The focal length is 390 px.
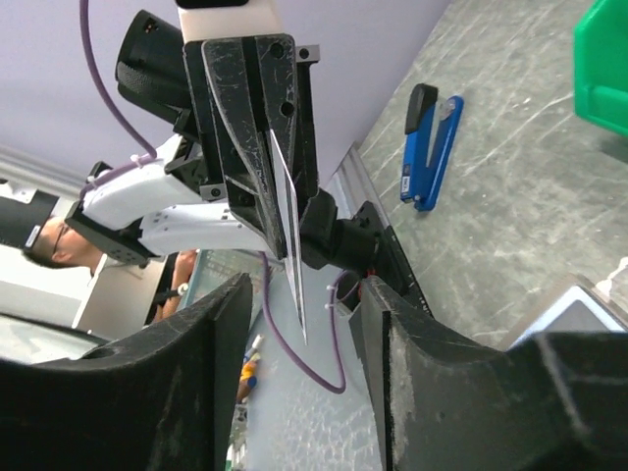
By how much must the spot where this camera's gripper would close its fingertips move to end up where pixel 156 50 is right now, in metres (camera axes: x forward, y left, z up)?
(0.103, 0.106, 0.137)

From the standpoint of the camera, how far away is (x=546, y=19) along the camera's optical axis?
1.300ft

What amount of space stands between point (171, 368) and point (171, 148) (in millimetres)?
366

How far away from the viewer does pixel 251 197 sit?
0.234 m

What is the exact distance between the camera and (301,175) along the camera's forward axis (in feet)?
0.807

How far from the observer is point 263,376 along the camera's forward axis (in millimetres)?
766

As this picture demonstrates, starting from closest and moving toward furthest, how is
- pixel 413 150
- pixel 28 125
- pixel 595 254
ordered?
pixel 595 254
pixel 413 150
pixel 28 125

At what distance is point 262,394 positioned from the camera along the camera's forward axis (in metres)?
0.733

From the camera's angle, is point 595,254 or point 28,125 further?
point 28,125

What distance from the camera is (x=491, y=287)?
34.2cm

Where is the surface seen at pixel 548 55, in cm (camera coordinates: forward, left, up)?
(37.5, -22.3, 17.4)

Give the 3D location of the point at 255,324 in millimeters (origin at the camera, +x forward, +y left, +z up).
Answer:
(930, 159, -221)

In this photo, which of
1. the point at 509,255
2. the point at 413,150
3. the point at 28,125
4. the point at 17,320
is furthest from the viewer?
the point at 17,320

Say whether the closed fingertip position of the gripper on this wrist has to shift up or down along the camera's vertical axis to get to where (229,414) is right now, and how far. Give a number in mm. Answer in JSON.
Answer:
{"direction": "down", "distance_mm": 35}

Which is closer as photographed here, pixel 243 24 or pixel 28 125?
pixel 243 24

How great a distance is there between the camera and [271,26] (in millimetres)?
216

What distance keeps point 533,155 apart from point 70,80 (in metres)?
0.690

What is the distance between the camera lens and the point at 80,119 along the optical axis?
66.8 centimetres

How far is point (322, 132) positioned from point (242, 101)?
0.541 meters

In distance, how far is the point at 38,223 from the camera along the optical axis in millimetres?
912

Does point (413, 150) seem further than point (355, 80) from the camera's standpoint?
No

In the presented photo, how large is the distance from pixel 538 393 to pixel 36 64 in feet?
2.612

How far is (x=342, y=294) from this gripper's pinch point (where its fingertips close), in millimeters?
425

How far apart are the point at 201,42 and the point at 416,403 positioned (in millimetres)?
211

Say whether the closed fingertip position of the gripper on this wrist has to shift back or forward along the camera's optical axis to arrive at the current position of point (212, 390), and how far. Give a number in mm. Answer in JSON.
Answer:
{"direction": "back", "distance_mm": 57}

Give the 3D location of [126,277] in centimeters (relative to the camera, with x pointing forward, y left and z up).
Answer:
(99.1, 50.5, -11.5)

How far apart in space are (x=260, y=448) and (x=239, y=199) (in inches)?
22.70
